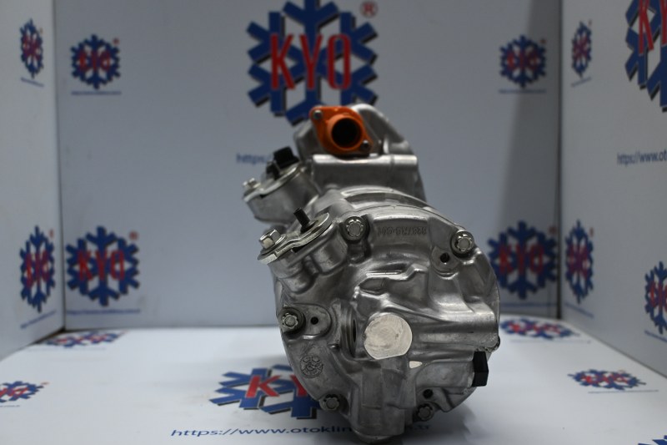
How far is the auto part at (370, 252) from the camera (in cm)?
46.2
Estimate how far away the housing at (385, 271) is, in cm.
46.2
